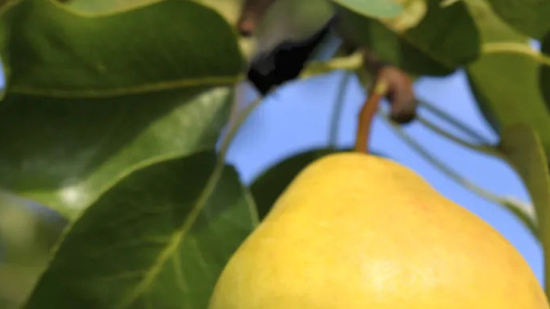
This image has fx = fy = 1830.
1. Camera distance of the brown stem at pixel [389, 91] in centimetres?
38.2
